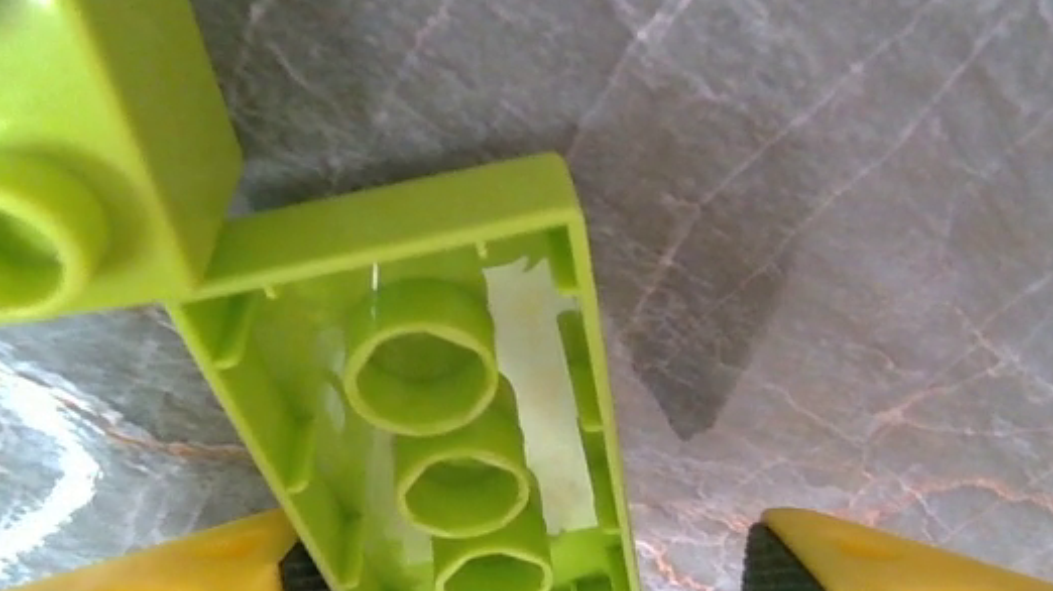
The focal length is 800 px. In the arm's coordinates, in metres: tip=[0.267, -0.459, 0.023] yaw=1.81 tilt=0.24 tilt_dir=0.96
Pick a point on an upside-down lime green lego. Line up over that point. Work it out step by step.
Upside-down lime green lego: pixel (462, 432)
Spot straight below the gripper: (542, 545)
Gap right in the image ≈ -0.008 m
Gap up in the image ≈ 0.027 m
Image right, in the arm's axes = (cos(yaw), sin(yaw)) = (cos(1.81), sin(1.81)) = (-0.237, 0.972)
Image up, in the arm's axes = (-sin(yaw), cos(yaw)) = (-0.972, -0.237)
Move = gap right × image right + gap up × image up = -0.008 × (-0.237, 0.972) + 0.027 × (-0.972, -0.237) = (-0.024, -0.014) m
Target = tip + move = (0.267, -0.459) + (-0.024, -0.014) = (0.243, -0.473) m
Distance to move = √((-0.024)² + (-0.014)²) = 0.028 m
Already lined up (within 0.02 m)? 0.028 ≥ 0.02, so no
